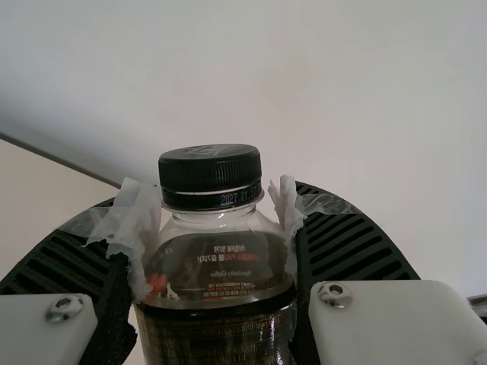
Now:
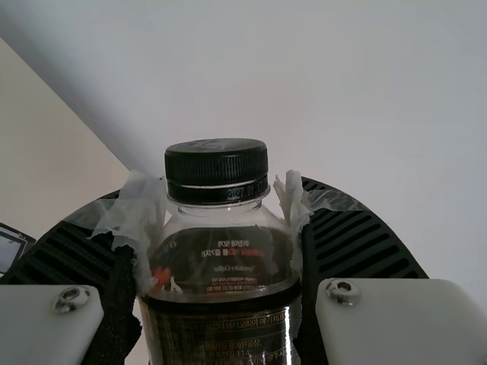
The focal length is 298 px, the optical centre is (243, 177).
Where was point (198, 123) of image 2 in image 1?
[203, 127]
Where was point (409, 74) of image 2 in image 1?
out of view
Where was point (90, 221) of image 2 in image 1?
on the gripper
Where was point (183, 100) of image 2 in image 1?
[176, 111]
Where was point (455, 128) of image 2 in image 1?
out of view
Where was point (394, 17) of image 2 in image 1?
out of view
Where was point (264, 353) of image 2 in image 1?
moved
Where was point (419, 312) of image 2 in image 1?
on the gripper
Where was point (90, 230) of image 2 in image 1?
on the gripper
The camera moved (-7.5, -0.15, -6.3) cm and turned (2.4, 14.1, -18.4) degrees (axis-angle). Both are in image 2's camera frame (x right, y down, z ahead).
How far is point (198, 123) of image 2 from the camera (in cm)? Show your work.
Match in image 1: (203, 127)
Lens distortion: small
Corrected for the turn = (203, 127) rotated by (-2.4, -14.1, 18.4) degrees = (143, 114)
Disparity in x = 143 − 198 = -55 px
Pixels from centre = 143 − 243 = -100 px
Depth = (focal length × move right − pixels from centre × move ahead) / disparity = (298 × (-7.5) − (-100) × (-6.3)) / (-55) = (-2235 − 630) / (-55) = -2865 / (-55) = 52.1 cm
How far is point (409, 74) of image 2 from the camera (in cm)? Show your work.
Match in image 1: out of view, so can't triangulate
Depth ≈ 43.4 cm
